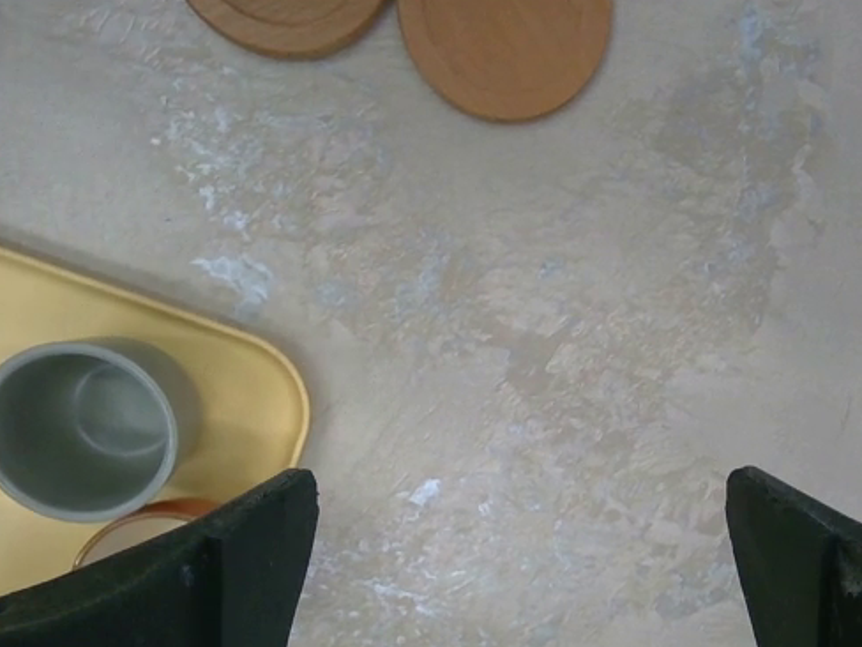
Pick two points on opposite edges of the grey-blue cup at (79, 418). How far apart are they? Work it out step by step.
Physical span ≈ 6.6 cm
Endpoints: (4, 363), (166, 482)
Span in the image = sqrt((166 - 4)^2 + (482 - 363)^2) = 201 px
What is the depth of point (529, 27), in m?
0.291
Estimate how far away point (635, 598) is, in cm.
36.0
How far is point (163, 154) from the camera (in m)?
0.280
